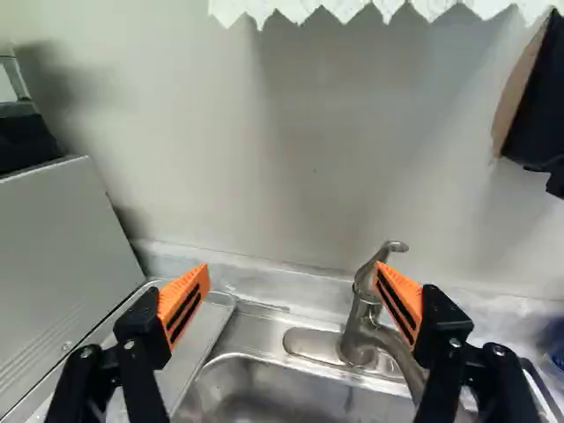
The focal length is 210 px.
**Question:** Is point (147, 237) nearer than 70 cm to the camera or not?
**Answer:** yes

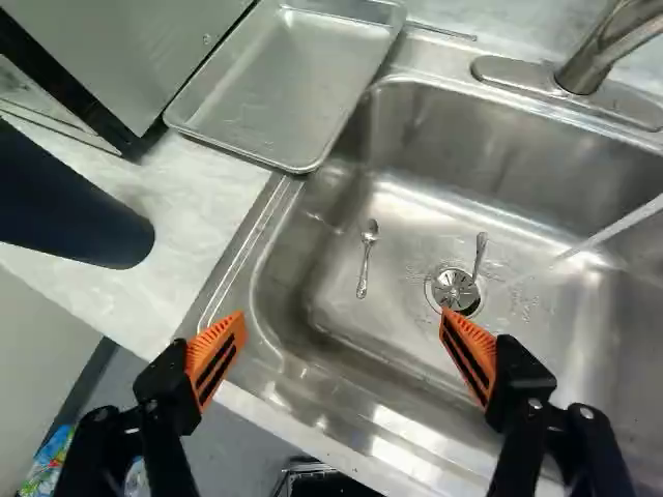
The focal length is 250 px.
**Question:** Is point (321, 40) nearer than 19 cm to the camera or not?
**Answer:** no

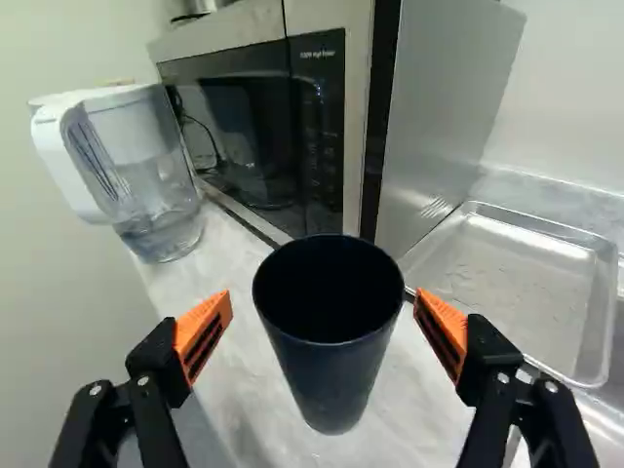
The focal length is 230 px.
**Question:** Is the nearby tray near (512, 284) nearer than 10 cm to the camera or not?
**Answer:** no

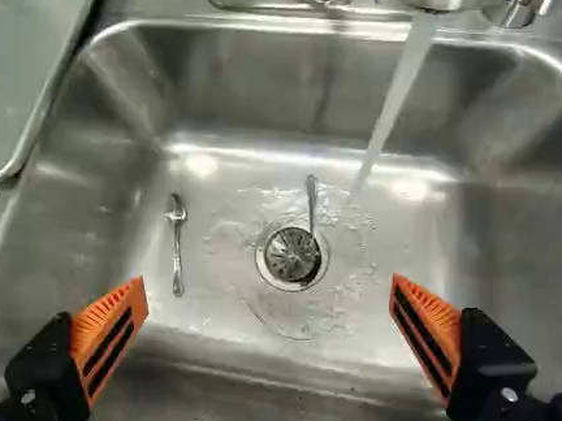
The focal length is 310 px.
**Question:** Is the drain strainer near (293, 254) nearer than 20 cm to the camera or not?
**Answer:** no

